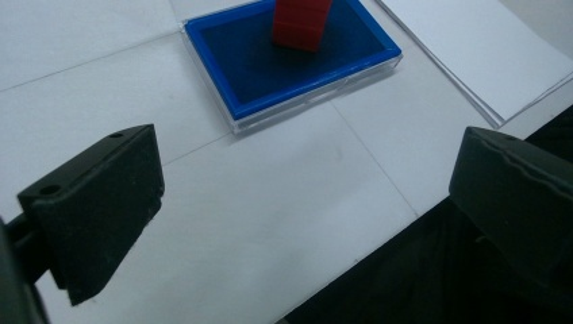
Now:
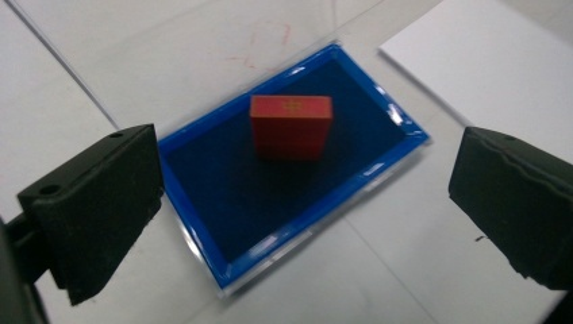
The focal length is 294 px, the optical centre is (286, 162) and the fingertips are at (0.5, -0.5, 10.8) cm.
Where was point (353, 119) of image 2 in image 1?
[346, 31]
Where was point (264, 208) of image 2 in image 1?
[273, 75]
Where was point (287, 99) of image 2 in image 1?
out of view
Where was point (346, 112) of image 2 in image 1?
[342, 26]
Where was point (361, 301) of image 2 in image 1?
[335, 154]
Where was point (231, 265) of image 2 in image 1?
[244, 105]
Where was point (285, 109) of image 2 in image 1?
out of view
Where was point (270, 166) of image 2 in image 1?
[281, 50]
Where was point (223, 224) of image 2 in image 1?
[241, 80]
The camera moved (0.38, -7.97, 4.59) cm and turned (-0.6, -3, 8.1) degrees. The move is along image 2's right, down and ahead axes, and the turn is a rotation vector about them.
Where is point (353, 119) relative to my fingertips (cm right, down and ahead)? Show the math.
Same point in image 1: (346, 31)
Lens distortion: small
With the camera's turn undone = (346, 31) rotated by (0.6, 3, -8.1) degrees = (343, 18)
Shift in y = 18 - 119 = -101 px
Pixels from centre = 18 - 162 = -144 px
Depth = (focal length × move down - pixels from centre × move ahead) / shift = (294 × (-7.97) - (-144) × 4.59) / (-101) = (-2343.18 - (-660.96)) / (-101) = -1682.22 / (-101) = 16.7 cm
Right of the camera = (x - centre x) × depth / focal length = (353 - 286) × 16.7 / 294 = 3.8 cm
Down from the camera = (y - centre y) × depth / focal length = (119 - 162) × 16.7 / 294 = -2.4 cm
Offset = (right, down, depth) - fingertips = (3.8, -2.4, 16.7) - (0.5, -0.5, 10.8) = (3.3, -1.9, 5.9) cm
Would the fingertips close on that exact spot? no
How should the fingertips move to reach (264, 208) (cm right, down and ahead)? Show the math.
Same point in image 1: (273, 75)
Lens distortion: small
With the camera's turn undone = (273, 75) rotated by (0.6, 3, -8.1) degrees = (276, 73)
Shift in y = 73 - 208 = -135 px
Pixels from centre = 73 - 162 = -89 px
Depth = (focal length × move down - pixels from centre × move ahead) / shift = (294 × (-7.97) - (-89) × 4.59) / (-135) = (-2343.18 - (-408.51)) / (-135) = -1934.67 / (-135) = 14.3 cm
Right of the camera = (x - centre x) × depth / focal length = (264 - 286) × 14.3 / 294 = -1.1 cm
Down from the camera = (y - centre y) × depth / focal length = (208 - 162) × 14.3 / 294 = 2.2 cm
Offset = (right, down, depth) - fingertips = (-1.1, 2.2, 14.3) - (0.5, -0.5, 10.8) = (-1.6, 2.7, 3.5) cm
Would the fingertips close on that exact spot? no
